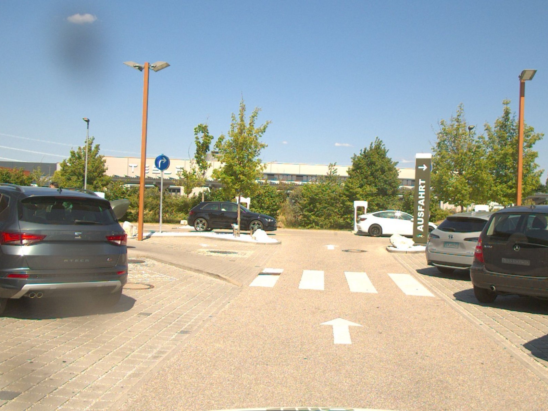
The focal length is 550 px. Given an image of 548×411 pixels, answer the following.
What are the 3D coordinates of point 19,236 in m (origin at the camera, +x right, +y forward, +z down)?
(-3.07, 6.71, 0.35)

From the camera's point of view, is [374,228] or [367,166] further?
[367,166]

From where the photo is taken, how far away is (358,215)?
34727 mm

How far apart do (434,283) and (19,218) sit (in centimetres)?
787

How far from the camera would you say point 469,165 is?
20.0m

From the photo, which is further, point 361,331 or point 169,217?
point 169,217

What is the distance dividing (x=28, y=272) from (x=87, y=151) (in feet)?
119

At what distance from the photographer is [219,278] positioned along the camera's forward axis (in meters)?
11.6

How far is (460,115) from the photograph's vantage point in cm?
2069

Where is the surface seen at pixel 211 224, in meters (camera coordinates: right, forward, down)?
(-2.87, 25.59, 0.82)

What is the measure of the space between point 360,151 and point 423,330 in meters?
32.2

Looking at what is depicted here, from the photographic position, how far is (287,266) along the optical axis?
13.9m

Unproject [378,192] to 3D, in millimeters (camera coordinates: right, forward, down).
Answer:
(7063, 37187, -856)

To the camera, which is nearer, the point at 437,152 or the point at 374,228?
the point at 437,152

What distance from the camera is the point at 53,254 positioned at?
680cm

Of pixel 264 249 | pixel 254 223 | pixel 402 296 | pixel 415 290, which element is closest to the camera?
pixel 402 296

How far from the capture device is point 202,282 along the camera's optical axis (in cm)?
1096

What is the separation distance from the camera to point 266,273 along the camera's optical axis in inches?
508

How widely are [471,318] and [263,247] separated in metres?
11.3

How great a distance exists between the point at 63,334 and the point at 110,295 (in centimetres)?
132

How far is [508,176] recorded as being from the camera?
19.9m

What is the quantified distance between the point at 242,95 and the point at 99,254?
50.3ft

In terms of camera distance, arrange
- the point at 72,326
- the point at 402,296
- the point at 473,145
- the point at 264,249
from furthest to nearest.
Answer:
the point at 473,145
the point at 264,249
the point at 402,296
the point at 72,326
